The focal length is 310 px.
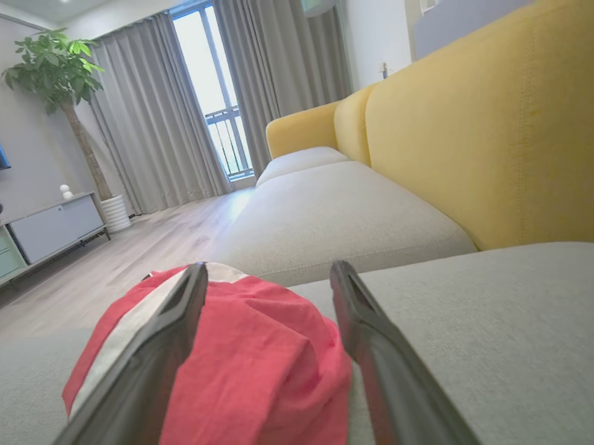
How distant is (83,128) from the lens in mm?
3000

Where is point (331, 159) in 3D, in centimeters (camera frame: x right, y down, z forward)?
(18.5, -34.5, 174.7)

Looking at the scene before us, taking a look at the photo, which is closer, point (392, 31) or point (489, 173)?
point (489, 173)

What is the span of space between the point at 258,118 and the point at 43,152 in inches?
85.95

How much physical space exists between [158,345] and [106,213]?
3473 mm

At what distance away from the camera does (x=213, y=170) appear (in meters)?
3.680

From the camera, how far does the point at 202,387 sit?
0.171 metres

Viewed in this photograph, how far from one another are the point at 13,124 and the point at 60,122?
567 millimetres

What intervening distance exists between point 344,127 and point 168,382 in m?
2.125

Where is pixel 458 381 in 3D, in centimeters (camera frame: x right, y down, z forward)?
(11.9, 11.8, 22.7)

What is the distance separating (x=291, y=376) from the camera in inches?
7.19

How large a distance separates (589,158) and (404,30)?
145.2cm

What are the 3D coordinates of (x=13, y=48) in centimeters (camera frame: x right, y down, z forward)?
(-258.1, -161.3, 255.1)

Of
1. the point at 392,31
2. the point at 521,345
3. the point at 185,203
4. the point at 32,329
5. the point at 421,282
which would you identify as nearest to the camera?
the point at 521,345

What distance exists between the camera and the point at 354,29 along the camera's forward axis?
270.6 centimetres

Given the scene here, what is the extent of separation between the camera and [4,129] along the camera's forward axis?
229.4 cm

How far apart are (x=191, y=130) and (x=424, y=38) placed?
277.4cm

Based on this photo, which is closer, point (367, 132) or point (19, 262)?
point (367, 132)

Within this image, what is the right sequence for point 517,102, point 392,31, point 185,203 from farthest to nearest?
point 185,203
point 392,31
point 517,102

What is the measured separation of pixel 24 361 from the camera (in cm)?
37.7

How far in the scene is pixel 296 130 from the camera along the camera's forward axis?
2.703 metres

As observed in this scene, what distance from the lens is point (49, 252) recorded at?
2066 millimetres
